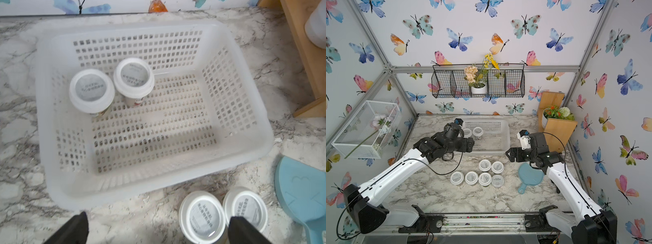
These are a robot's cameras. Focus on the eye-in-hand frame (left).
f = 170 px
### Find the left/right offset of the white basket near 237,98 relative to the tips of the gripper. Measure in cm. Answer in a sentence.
To line the gripper up with the white basket near 237,98, it needs to move 14.7 cm to the right.

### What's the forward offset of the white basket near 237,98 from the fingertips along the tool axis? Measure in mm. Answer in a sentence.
The along-axis distance from the fingertips to the white basket near 237,98 works out to 237 mm.

